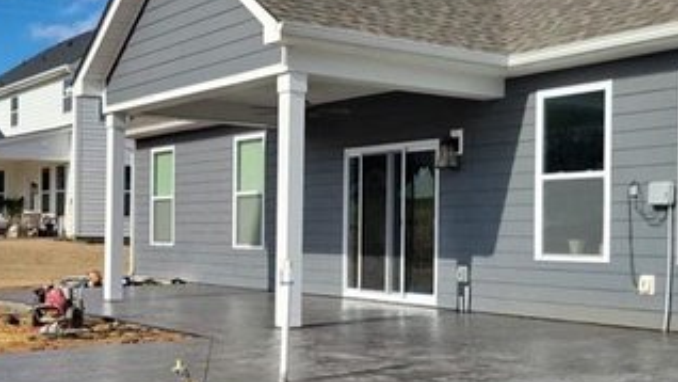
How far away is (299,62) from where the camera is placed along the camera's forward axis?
9.76 m

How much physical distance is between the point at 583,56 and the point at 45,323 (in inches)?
255

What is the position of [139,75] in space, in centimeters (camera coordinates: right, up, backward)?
(-268, 155, -1252)

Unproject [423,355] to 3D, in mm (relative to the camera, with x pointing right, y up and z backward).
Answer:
(725, -1430, -8271)

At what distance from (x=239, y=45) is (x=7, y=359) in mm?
4311

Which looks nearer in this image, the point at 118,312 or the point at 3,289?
the point at 118,312

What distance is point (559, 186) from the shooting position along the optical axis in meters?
11.0

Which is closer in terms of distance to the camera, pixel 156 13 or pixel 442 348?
pixel 442 348

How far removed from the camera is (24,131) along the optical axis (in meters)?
33.1

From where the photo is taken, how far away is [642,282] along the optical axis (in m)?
10.1

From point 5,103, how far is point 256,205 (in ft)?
74.0

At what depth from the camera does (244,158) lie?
51.3 ft

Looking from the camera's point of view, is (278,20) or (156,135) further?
(156,135)

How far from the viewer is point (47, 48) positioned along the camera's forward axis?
36.8 m

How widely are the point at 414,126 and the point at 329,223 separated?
2203mm

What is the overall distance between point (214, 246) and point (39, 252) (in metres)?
9.71

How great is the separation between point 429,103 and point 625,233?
3.20 meters

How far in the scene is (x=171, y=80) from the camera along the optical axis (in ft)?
38.6

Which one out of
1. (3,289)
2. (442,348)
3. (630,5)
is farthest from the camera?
(3,289)

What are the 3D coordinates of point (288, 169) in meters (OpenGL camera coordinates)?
(-0.52, 0.22, -9.75)

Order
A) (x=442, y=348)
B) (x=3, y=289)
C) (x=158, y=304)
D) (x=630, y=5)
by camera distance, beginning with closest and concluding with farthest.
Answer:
1. (x=442, y=348)
2. (x=630, y=5)
3. (x=158, y=304)
4. (x=3, y=289)

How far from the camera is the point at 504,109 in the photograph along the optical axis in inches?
458

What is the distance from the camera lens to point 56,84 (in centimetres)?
3098
